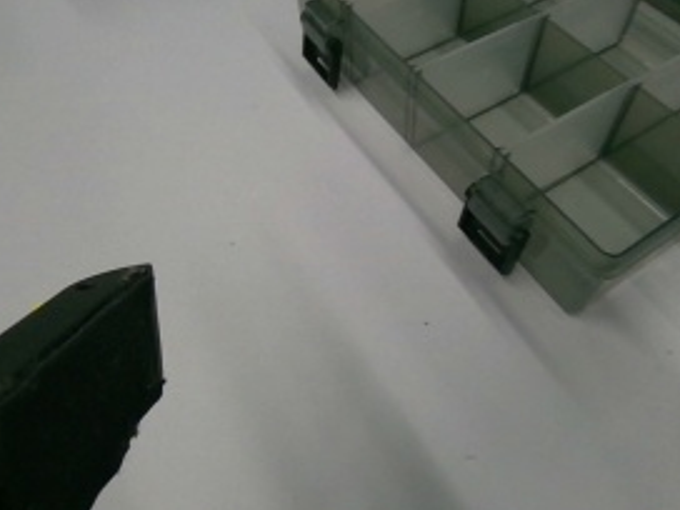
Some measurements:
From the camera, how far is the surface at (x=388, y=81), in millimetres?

~212 millimetres

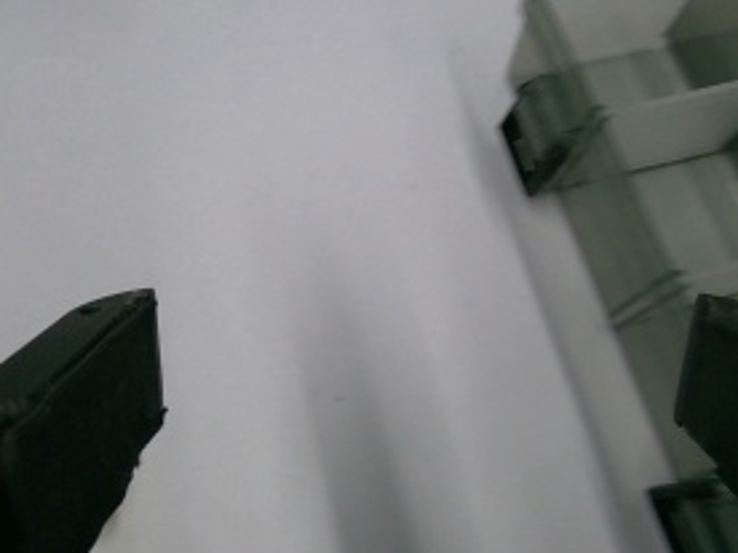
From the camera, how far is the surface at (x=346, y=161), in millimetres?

~194 millimetres

